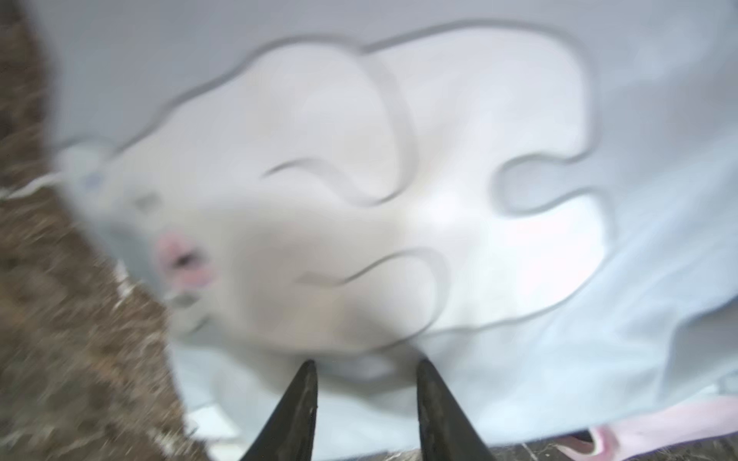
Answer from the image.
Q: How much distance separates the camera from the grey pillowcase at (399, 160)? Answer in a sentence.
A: In this image, the depth of the grey pillowcase at (399, 160) is roughly 8.4 centimeters.
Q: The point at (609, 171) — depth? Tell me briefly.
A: The depth of the point at (609, 171) is 7.4 centimeters.
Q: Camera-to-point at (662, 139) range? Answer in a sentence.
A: The point at (662, 139) appears at a camera distance of 7.2 centimeters.
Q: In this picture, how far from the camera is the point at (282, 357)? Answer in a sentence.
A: Looking through the camera, the point at (282, 357) is about 10.6 centimeters away.
